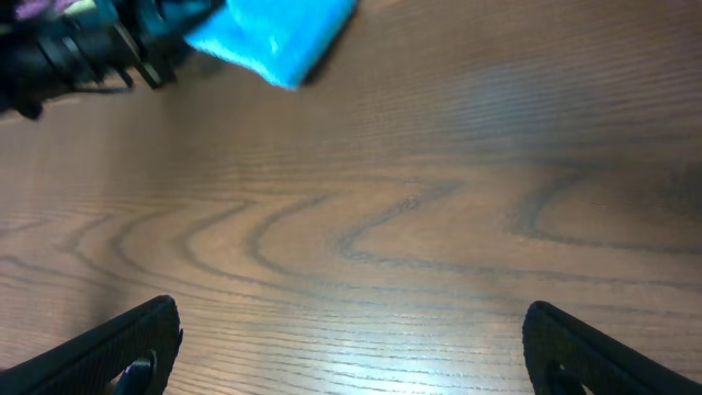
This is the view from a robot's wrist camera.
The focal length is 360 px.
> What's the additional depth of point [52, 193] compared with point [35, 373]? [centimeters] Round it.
It's 45 centimeters deeper.
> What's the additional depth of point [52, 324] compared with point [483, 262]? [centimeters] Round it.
It's 20 centimeters deeper.
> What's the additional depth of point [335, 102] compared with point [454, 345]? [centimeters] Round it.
It's 8 centimeters deeper.
